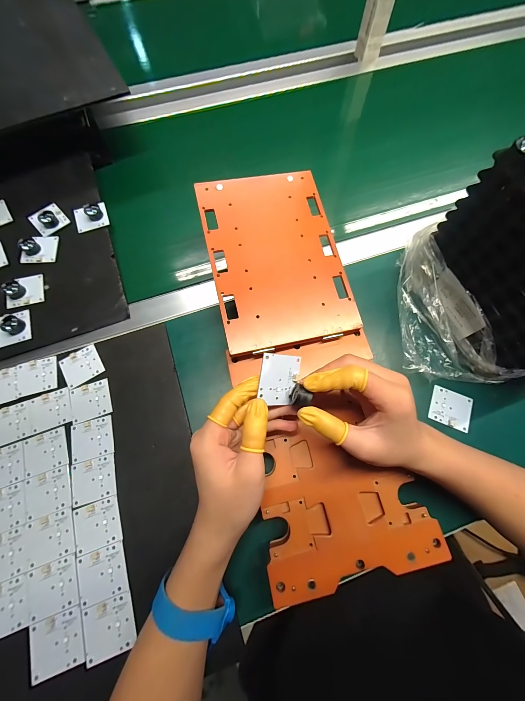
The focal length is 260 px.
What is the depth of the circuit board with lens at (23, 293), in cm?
35.6
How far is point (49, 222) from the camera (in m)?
0.380
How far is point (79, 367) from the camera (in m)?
0.329
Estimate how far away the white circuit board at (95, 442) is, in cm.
29.7
